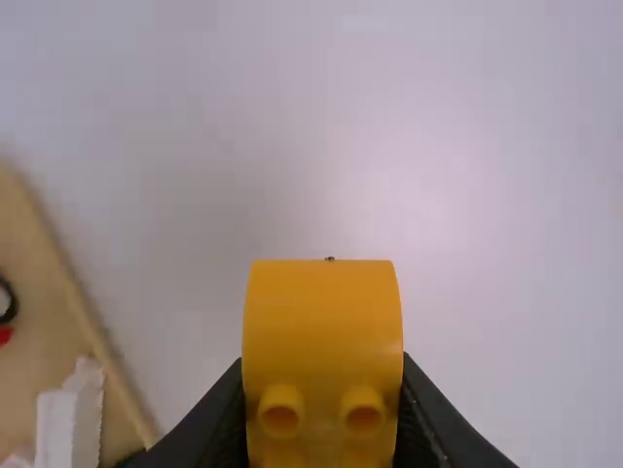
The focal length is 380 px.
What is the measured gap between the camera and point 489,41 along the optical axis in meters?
0.205

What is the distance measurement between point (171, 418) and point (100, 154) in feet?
0.508

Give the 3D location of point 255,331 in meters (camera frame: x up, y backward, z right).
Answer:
(-0.019, -0.077, -0.013)

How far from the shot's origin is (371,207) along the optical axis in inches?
8.38

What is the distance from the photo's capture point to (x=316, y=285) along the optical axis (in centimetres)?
8.5

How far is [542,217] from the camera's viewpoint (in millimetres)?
219

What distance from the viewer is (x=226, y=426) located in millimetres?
65

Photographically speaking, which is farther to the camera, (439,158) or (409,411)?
(439,158)

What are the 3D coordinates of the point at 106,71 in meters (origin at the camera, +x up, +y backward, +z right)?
(0.086, -0.196, -0.111)

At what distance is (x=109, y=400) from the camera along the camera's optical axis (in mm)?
211

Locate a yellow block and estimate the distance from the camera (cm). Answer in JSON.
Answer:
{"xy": [323, 322], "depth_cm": 7.8}

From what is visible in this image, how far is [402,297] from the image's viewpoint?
22.1cm

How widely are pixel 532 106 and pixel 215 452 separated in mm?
229

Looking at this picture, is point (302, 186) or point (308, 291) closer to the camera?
point (308, 291)

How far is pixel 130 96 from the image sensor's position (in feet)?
0.649

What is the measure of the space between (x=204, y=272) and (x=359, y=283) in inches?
5.78

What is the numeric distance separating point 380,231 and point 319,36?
0.358ft

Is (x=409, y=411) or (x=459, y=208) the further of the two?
(x=459, y=208)
